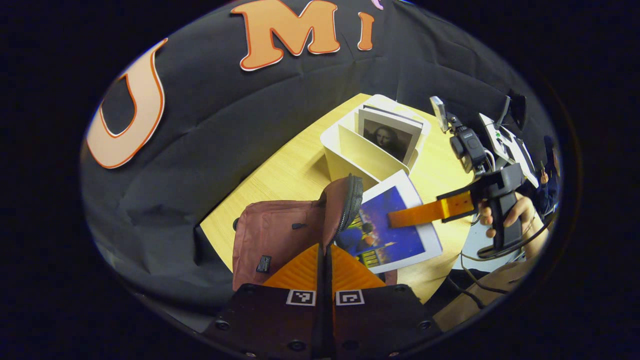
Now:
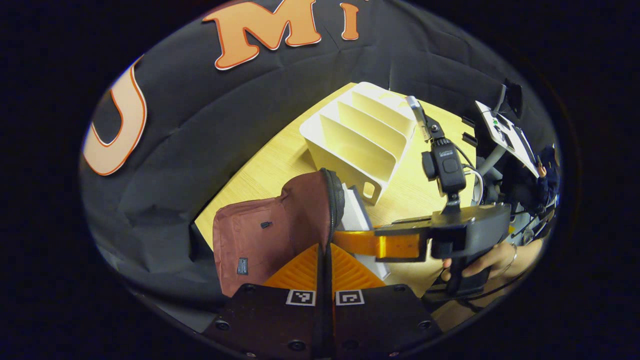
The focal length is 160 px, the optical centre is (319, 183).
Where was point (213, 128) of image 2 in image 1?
[230, 130]
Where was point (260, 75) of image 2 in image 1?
[280, 80]
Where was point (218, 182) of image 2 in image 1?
[228, 186]
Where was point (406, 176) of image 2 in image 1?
[417, 186]
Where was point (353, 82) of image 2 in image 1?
[364, 93]
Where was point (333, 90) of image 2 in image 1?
[344, 100]
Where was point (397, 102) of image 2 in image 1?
[410, 115]
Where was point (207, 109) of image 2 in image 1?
[226, 110]
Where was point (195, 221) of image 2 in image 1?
[200, 224]
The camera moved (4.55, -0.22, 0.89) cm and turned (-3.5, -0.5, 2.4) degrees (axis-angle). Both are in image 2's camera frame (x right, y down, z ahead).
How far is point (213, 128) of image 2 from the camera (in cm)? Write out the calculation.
In image 1: (230, 130)
Lens distortion: too large to triangulate
Estimated depth ≈ 34.1 cm
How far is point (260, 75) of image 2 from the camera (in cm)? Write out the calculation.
In image 1: (280, 80)
Lens distortion: too large to triangulate
Estimated depth ≈ 33.8 cm
